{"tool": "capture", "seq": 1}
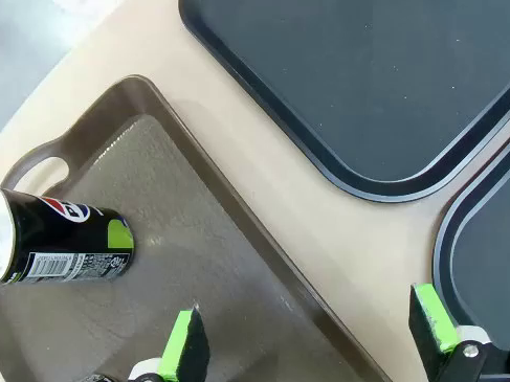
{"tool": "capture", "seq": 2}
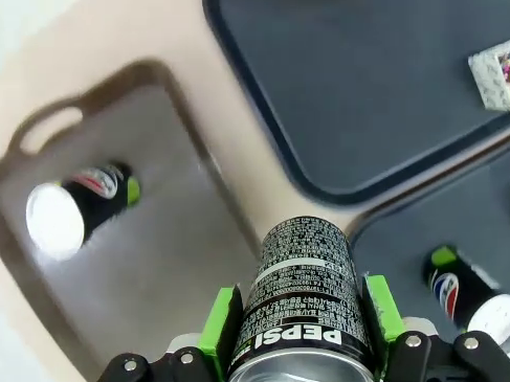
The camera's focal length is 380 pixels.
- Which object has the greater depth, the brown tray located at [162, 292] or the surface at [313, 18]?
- The brown tray located at [162, 292] is farther.
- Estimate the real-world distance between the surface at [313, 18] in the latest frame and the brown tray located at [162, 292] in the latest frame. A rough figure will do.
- approx 311 mm
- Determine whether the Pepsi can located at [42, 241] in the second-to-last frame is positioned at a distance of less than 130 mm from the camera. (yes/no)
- No
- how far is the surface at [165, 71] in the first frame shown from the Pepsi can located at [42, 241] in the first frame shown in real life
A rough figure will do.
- I get 169 mm.
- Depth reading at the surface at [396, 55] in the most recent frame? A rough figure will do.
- About 315 mm.
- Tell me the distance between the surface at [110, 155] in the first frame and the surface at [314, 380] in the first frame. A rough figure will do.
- Estimated: 225 mm.
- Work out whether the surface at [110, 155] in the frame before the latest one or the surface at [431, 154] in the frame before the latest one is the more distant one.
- That's the surface at [110, 155] in the frame before the latest one.
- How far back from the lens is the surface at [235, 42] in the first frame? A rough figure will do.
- I'd say 274 mm.
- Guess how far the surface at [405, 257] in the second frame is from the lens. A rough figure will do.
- That's 365 mm.
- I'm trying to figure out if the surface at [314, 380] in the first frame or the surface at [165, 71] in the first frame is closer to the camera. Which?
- The surface at [314, 380] in the first frame is nearer.
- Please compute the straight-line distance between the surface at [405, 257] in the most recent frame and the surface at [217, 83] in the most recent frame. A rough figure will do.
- Around 253 mm, point to point.
